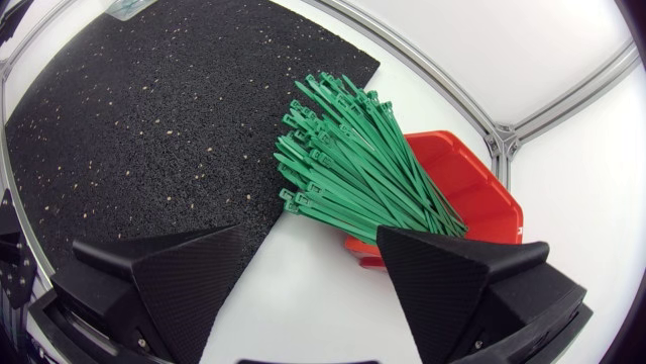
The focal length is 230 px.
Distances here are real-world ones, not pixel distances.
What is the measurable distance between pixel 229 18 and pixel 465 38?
1.526ft

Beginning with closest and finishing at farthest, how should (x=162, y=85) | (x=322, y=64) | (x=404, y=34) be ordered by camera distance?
(x=162, y=85) → (x=322, y=64) → (x=404, y=34)

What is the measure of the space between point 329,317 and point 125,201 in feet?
0.888

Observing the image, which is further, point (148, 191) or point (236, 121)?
point (236, 121)

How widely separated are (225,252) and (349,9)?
501mm

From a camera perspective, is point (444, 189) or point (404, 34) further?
point (404, 34)

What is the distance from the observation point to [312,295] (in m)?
0.233

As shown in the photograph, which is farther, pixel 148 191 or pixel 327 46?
pixel 327 46

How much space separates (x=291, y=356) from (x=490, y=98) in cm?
61.8

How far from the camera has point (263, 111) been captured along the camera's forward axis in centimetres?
28.1

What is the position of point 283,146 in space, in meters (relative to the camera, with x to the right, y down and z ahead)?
(-0.024, -0.019, 0.181)

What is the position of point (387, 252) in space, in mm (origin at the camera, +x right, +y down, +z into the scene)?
(33, 37, 95)

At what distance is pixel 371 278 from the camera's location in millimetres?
261

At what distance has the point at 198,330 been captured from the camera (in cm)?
6.0

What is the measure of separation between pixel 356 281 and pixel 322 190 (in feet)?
0.484

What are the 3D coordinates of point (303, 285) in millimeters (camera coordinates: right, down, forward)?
(-11, 128, 234)

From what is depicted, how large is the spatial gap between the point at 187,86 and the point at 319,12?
1.102ft

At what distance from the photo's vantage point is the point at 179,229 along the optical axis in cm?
20.7

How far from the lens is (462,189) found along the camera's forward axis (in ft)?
0.833

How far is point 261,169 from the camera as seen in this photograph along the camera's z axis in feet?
0.839

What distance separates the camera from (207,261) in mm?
72

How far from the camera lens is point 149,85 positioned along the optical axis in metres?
0.244

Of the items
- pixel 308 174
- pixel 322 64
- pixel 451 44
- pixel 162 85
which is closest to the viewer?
pixel 308 174
